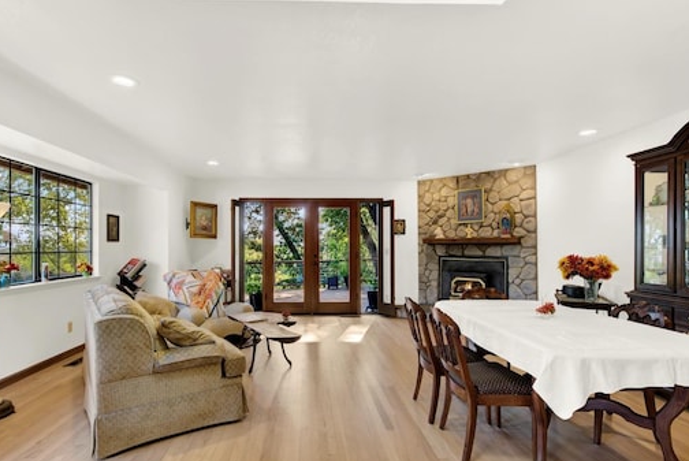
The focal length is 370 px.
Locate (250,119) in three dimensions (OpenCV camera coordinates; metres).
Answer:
(-0.86, -1.00, 3.36)

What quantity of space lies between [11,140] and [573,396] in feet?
13.0

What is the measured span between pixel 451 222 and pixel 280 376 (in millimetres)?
4092

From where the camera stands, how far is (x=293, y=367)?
12.3 feet

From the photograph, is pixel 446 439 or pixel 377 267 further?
pixel 377 267

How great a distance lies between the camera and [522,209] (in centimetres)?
575

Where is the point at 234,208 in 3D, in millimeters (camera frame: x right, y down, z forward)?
(-1925, -368, 6301)

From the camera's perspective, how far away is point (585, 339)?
210 centimetres

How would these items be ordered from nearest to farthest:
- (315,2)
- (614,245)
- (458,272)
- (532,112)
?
(315,2) < (532,112) < (614,245) < (458,272)

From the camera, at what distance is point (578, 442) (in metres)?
2.46

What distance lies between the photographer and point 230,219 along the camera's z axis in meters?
6.32

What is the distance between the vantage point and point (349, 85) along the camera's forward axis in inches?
107

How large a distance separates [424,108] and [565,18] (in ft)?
4.35

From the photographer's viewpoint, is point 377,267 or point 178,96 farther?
point 377,267

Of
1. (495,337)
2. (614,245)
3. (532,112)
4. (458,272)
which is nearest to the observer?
(495,337)

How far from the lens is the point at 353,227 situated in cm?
661

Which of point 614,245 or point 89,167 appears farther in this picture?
point 614,245

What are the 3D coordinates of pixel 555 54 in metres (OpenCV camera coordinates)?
(1.25, -1.05, 2.39)

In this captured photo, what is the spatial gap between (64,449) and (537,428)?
2.76 metres

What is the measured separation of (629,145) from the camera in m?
4.09

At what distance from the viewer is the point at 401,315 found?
6.46 metres

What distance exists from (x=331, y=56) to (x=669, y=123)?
3336 mm

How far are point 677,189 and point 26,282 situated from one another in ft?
18.8
